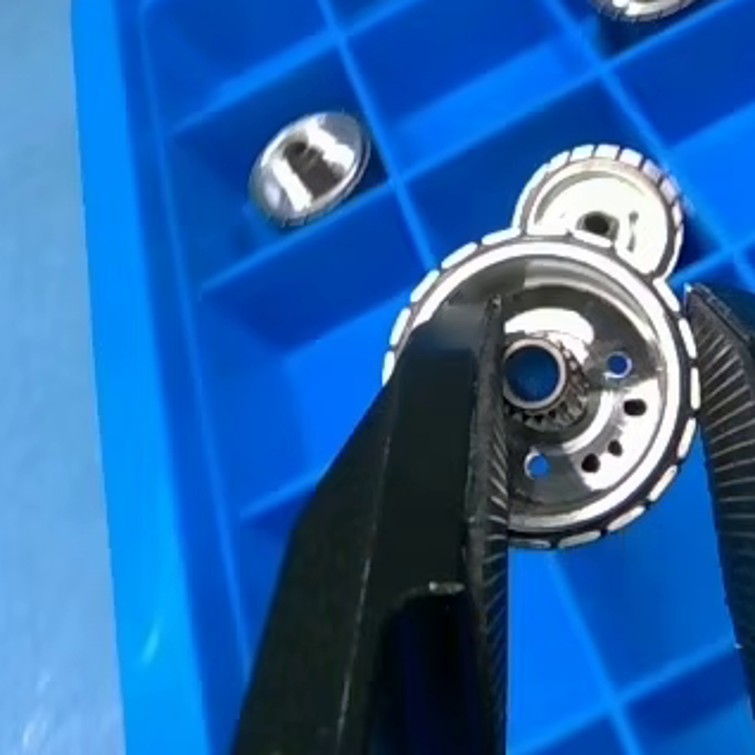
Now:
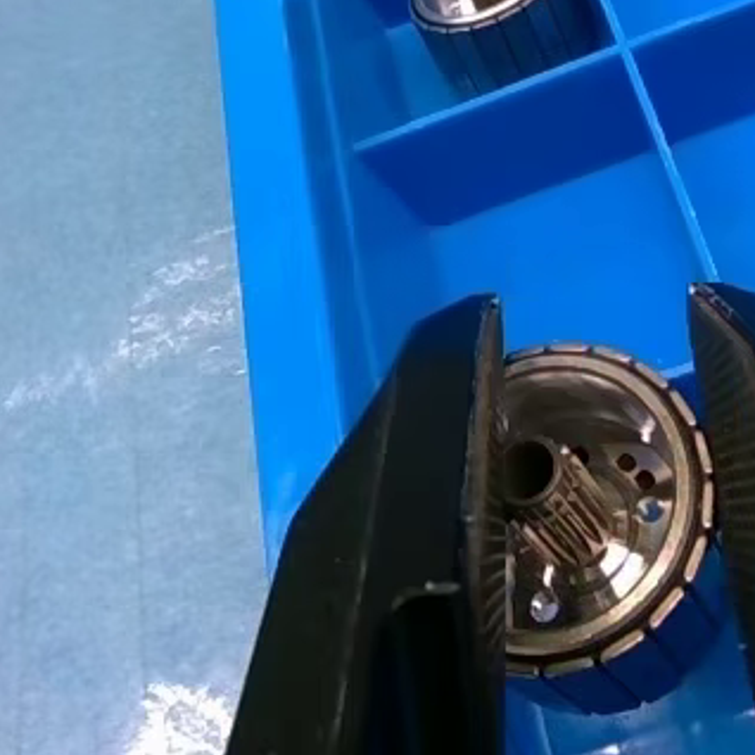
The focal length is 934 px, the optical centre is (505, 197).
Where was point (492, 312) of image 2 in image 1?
on the gripper
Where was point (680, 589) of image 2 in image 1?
on the gripper
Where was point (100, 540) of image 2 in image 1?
out of view
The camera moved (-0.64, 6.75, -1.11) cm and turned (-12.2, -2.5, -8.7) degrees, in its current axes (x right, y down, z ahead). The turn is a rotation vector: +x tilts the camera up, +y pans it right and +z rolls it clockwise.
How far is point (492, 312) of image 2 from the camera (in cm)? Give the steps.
Match in image 1: it moves with the camera, so can't triangulate
Depth by eye: about 9.8 cm
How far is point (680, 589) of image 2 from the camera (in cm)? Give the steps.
Match in image 1: it moves with the camera, so can't triangulate
Depth by eye: about 9.3 cm
